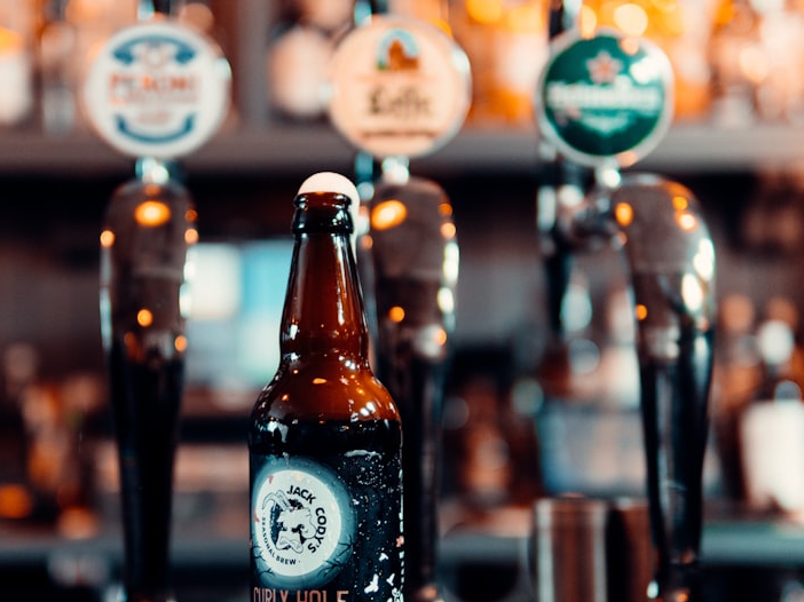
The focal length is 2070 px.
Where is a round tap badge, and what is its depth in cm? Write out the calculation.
Position in the image: (157, 90)
Edge pixels: (83, 104), (230, 76)
Size in pixels = √((230 - 83)² + (104 - 76)²) = 150 px
Actual size ≈ 8.3 cm
Distance = focal length · actual size / size in pixels = 2070 · 8.3 / 150 = 114.5 cm
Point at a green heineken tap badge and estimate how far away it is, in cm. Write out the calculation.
Position in the image: (605, 97)
Edge pixels: (537, 107), (671, 87)
Size in pixels = √((671 - 537)² + (107 - 87)²) = 135 px
Actual size ≈ 7.4 cm
Distance = focal length · actual size / size in pixels = 2070 · 7.4 / 135 = 113.5 cm
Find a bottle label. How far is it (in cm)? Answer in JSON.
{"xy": [326, 580], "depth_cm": 89.7}
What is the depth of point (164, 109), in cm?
113.7
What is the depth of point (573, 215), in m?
1.144
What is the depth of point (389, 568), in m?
0.912
